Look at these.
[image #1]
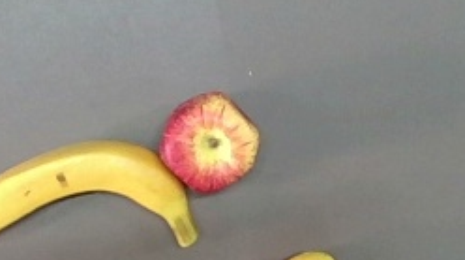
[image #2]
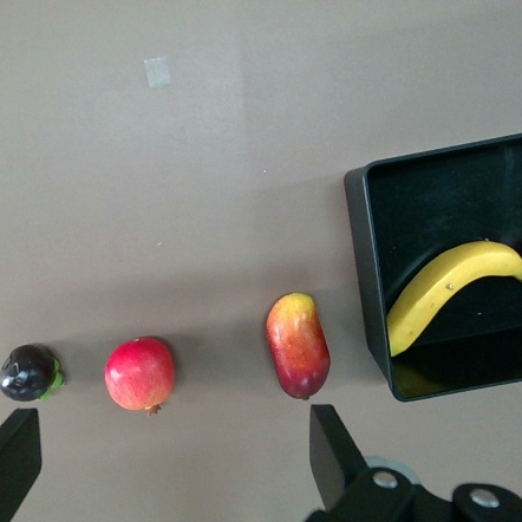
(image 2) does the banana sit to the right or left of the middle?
right

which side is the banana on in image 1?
left

